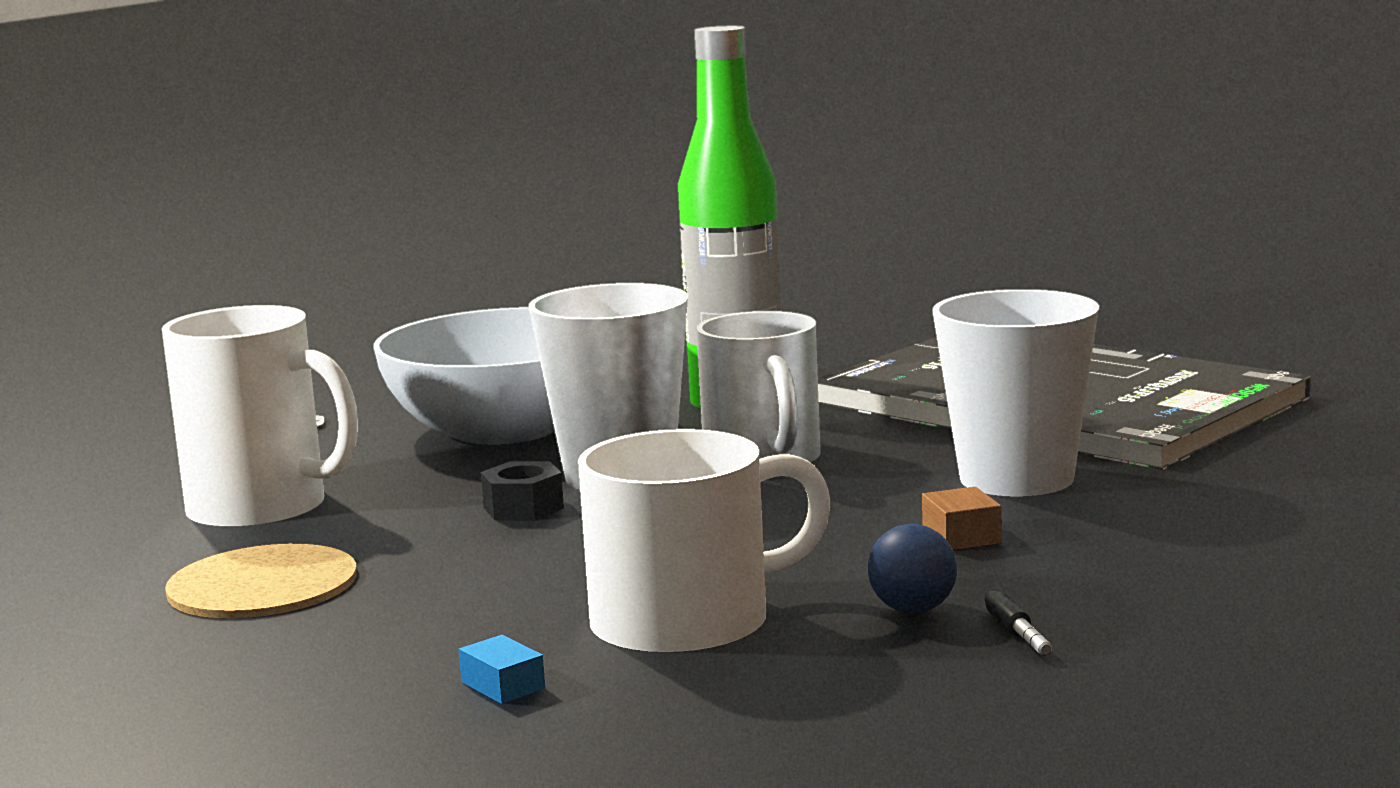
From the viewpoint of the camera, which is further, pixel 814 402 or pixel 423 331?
pixel 423 331

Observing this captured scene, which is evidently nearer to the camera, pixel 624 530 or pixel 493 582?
pixel 624 530

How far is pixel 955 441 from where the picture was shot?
3.458ft

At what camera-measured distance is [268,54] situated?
12.608 feet

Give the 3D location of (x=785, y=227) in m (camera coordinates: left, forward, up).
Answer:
(-0.078, 1.804, 0.152)

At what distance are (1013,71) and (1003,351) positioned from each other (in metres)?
1.982

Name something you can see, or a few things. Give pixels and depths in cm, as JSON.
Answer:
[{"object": "ball", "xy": [912, 568], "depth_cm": 86.4}, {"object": "cup", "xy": [610, 362], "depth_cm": 104.6}]

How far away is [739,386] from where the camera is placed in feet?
3.567

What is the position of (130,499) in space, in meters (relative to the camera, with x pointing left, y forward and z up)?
(0.320, 1.110, -0.059)

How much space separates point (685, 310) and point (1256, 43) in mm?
2276

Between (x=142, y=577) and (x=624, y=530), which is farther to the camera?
(x=142, y=577)

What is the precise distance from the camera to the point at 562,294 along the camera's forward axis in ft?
3.632

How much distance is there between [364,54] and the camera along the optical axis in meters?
3.734

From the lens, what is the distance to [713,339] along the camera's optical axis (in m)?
1.089

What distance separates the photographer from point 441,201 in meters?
2.044

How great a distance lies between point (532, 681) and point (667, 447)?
0.143 m

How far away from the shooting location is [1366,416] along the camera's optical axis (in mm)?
1140

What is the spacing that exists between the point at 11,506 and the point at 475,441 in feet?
0.865
